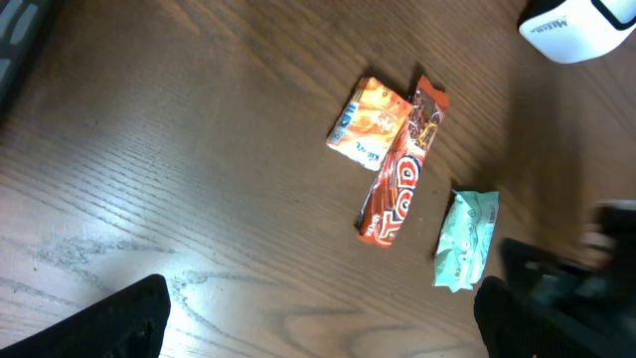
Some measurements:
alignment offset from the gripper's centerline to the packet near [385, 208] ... right: 7 cm and down: 10 cm
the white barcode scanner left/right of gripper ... right
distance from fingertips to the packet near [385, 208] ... 25 cm
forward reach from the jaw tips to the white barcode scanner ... 27 cm
